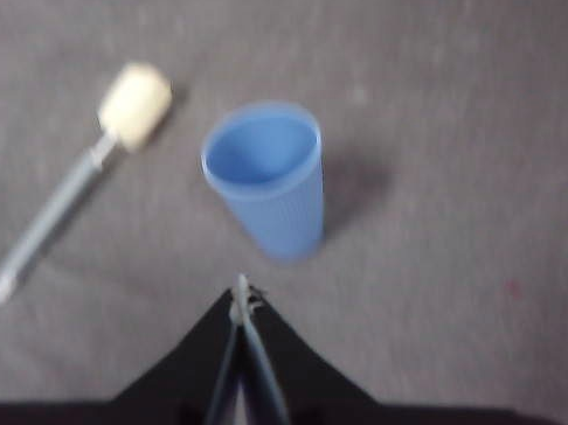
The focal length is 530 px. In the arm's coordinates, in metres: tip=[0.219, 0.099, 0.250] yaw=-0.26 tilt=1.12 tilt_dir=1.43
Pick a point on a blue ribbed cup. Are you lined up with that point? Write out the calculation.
Blue ribbed cup: at (262, 154)
Spot straight below the gripper: below the image
Offset right in the image ≈ -0.019 m
Offset up in the image ≈ 0.225 m
Image right, in the arm's axes = (cos(yaw), sin(yaw)) = (cos(-0.26), sin(-0.26)) = (0.966, -0.257)
Image up, in the arm's axes = (-sin(yaw), cos(yaw)) = (0.257, 0.966)
Move = offset right × image right + offset up × image up = -0.019 × (0.966, -0.257) + 0.225 × (0.257, 0.966) = (0.039, 0.222) m
Goal = tip + move = (0.219, 0.099) + (0.039, 0.222) = (0.258, 0.321) m
Length of the move = √(0.039² + 0.222²) = 0.225 m
Lined up (within 0.02 m)? 0.225 ≥ 0.02, so no
